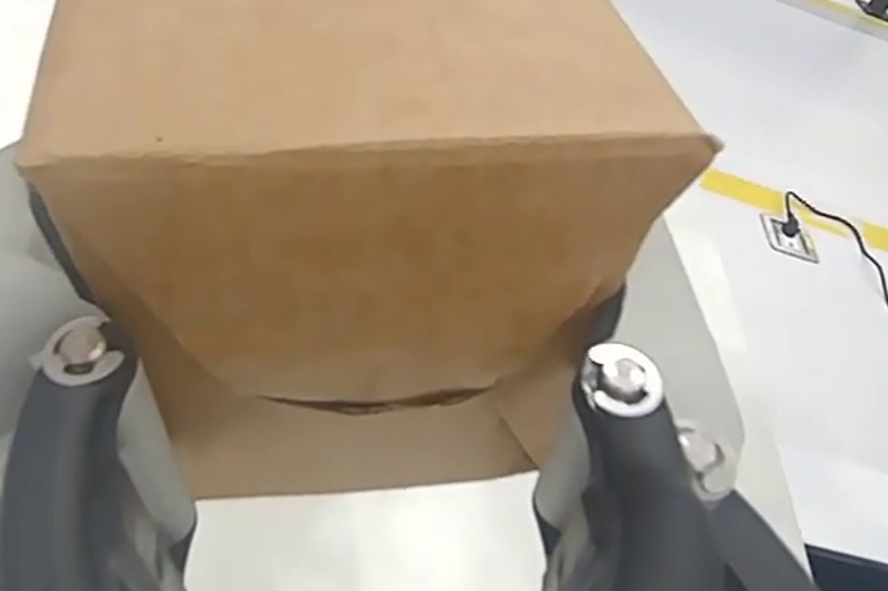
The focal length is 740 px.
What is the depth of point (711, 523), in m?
0.078
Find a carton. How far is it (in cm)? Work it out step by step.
Position in the image: (329, 50)
Edges: (20, 168), (651, 220)
Apparent size = sqrt((651 - 20)^2 + (220 - 168)^2) = 633 px
True size ≈ 7.4 cm
Depth = focal length * true size / apparent size = 740 * 7.4 / 633 = 8.7 cm
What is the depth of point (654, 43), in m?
2.297
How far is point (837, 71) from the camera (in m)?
2.474
